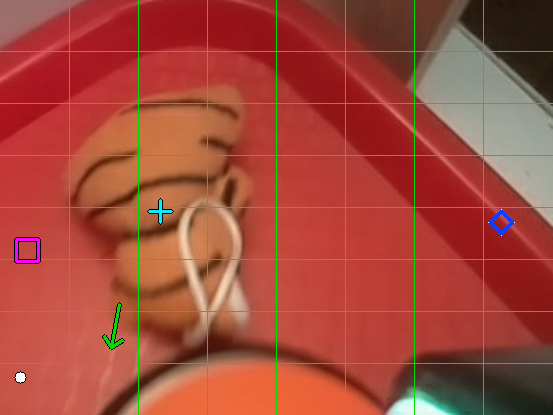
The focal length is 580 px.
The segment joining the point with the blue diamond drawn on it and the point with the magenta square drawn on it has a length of 127 mm.
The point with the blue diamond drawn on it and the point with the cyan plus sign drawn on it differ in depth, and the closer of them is the point with the cyan plus sign drawn on it.
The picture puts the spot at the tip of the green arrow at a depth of 142 mm.
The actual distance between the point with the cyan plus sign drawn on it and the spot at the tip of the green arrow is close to 40 mm.
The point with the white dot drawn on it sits 136 mm from the camera.
